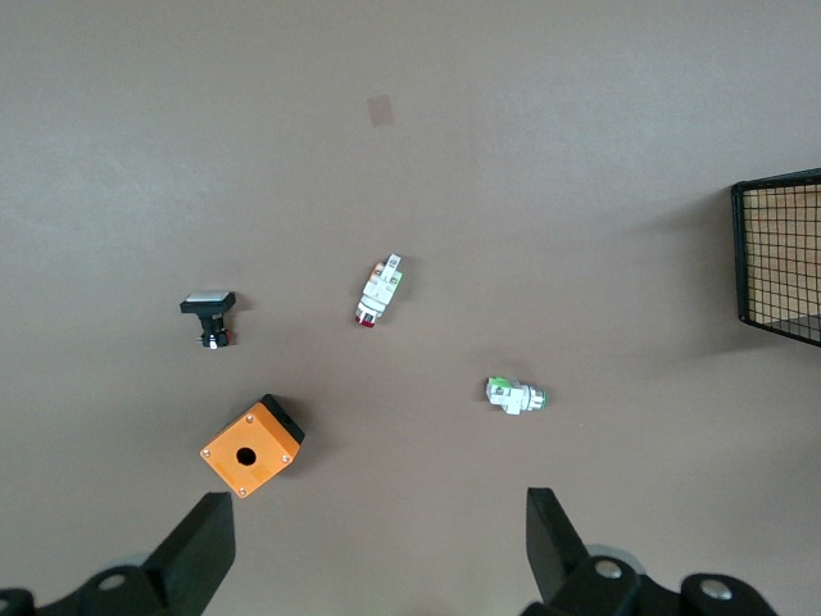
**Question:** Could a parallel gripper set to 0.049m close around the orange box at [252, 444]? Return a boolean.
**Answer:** False

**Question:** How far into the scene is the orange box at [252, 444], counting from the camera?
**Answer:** 0.530m.

